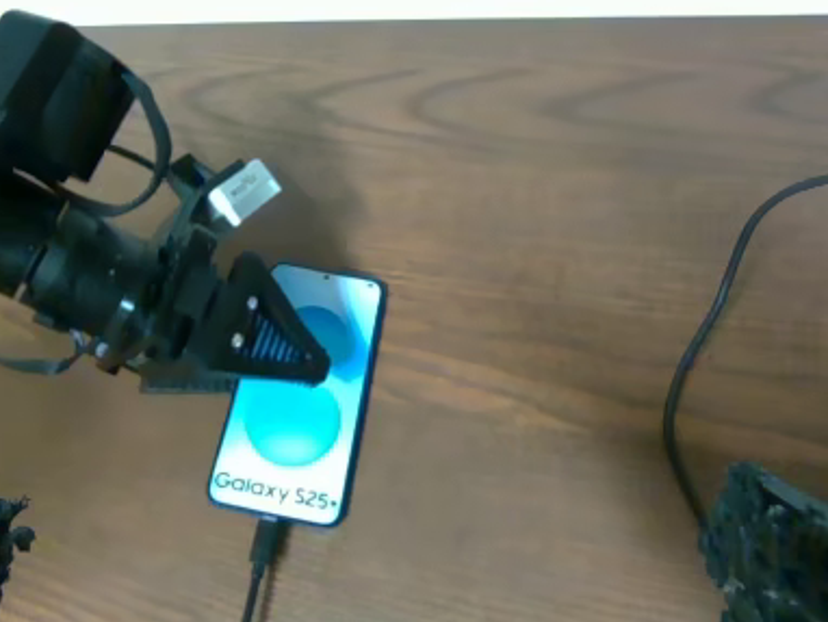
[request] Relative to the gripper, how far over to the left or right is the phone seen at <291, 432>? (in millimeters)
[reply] left 30mm
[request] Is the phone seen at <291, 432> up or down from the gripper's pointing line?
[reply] down
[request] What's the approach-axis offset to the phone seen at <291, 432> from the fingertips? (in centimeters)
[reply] 26.4cm
